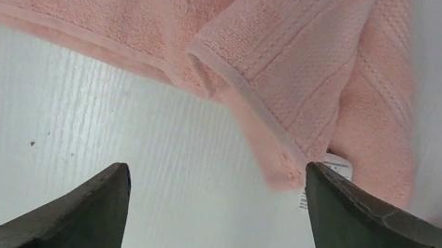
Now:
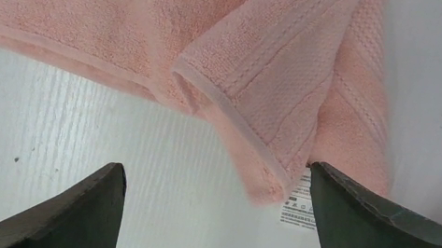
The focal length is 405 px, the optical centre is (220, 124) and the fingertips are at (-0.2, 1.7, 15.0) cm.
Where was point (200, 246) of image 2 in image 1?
[217, 232]
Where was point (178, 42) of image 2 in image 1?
[193, 22]
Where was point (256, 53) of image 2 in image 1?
[276, 33]
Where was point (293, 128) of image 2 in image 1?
[314, 112]
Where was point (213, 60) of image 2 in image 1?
[230, 40]
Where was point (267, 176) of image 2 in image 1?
[285, 162]
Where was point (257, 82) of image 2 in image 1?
[276, 64]
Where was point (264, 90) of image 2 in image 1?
[284, 73]
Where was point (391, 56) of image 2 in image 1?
[418, 36]
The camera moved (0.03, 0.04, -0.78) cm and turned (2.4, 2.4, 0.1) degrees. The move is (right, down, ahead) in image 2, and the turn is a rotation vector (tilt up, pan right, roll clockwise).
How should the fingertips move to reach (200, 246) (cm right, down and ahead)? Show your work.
In image 1: (217, 232)
Lens distortion: small
With the camera's turn undone = (217, 232) rotated by (-2.4, -2.4, -0.1) degrees = (200, 251)
Shift in y = 251 - 246 = 5 px, too small to triangulate
Depth: about 28.4 cm
Right of the camera = (x - centre x) * depth / focal length = (200 - 220) * 28.4 / 405 = -1.4 cm
Down from the camera = (y - centre y) * depth / focal length = (246 - 124) * 28.4 / 405 = 8.6 cm
From the fingertips = (right, down, depth) - fingertips = (-1.4, 8.6, 28.4) - (-0.2, 1.7, 15.0) = (-1.2, 6.9, 13.4) cm
Would the fingertips close on that exact spot? no
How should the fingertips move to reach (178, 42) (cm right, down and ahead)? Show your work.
In image 1: (193, 22)
Lens distortion: small
With the camera's turn undone = (193, 22) rotated by (-2.4, -2.4, -0.1) degrees = (176, 40)
Shift in x = 176 - 178 = -2 px, too small to triangulate
Depth: about 22.7 cm
Right of the camera = (x - centre x) * depth / focal length = (178 - 220) * 22.7 / 405 = -2.4 cm
Down from the camera = (y - centre y) * depth / focal length = (42 - 124) * 22.7 / 405 = -4.6 cm
From the fingertips = (right, down, depth) - fingertips = (-2.4, -4.6, 22.7) - (-0.2, 1.7, 15.0) = (-2.2, -6.3, 7.7) cm
Would the fingertips close on that exact spot? no
